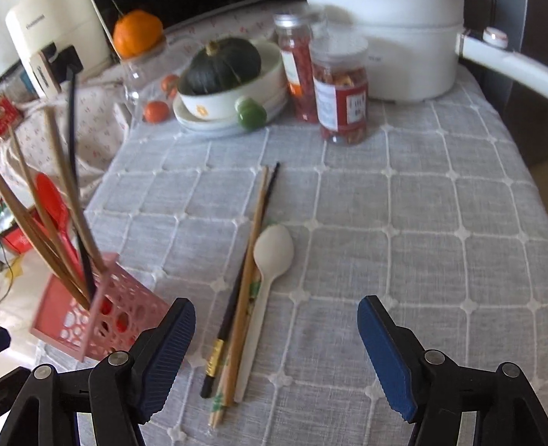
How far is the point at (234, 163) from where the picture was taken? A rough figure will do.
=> It's about 332 mm away.
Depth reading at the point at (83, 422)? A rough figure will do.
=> It's about 183 mm away.
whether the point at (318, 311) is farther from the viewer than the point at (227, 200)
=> no
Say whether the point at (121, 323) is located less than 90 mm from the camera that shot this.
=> no
